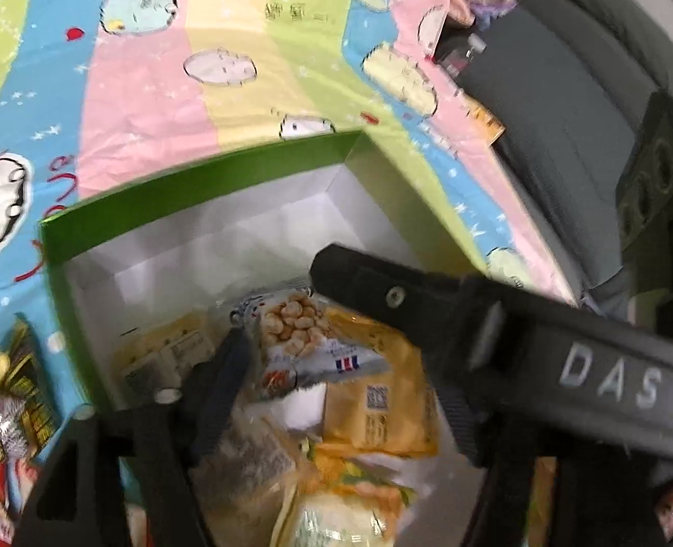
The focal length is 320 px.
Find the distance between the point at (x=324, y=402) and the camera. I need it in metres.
Looks like 0.175 metres.
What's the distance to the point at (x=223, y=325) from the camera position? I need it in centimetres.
Close to 15.4 centimetres.
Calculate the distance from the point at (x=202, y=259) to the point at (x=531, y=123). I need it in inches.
Somewhere around 24.7 inches.
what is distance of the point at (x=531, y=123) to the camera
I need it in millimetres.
The point at (x=531, y=123) sits about 486 millimetres away.
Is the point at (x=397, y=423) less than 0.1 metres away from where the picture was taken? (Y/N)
N
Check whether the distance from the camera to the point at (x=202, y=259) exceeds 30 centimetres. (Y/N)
N
